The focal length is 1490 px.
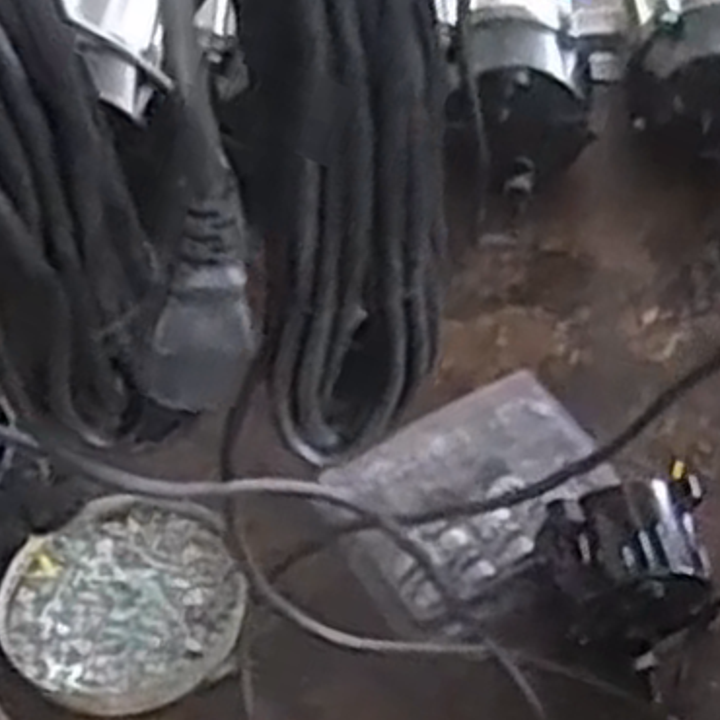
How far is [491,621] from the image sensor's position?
0.85 meters

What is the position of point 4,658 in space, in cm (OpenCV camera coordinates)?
(-20.4, 17.3, 87.8)

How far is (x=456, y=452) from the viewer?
945mm

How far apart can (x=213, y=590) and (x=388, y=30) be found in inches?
22.23

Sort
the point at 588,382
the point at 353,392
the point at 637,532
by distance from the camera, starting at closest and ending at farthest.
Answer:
the point at 353,392
the point at 637,532
the point at 588,382

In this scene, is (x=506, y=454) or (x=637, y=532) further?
(x=506, y=454)

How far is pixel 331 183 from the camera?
1.454 feet

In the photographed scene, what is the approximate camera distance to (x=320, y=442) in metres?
0.54

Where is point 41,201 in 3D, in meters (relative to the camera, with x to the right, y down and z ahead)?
(-0.092, -0.046, 0.446)

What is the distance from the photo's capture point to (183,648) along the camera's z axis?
878 millimetres

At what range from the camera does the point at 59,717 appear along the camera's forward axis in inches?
33.77

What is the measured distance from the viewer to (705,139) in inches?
42.89

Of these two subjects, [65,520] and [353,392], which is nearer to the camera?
[353,392]

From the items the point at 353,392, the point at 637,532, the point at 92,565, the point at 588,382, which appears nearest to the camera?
the point at 353,392

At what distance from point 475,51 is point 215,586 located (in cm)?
42.7

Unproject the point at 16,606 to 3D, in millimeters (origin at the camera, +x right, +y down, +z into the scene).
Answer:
(-203, 147, 906)

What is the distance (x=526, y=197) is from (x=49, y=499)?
410 millimetres

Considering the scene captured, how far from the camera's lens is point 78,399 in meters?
0.54

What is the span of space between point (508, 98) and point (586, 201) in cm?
10.4

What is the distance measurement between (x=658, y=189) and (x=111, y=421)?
2.085 ft

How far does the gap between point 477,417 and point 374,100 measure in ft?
1.83

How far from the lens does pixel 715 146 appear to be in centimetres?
109.1
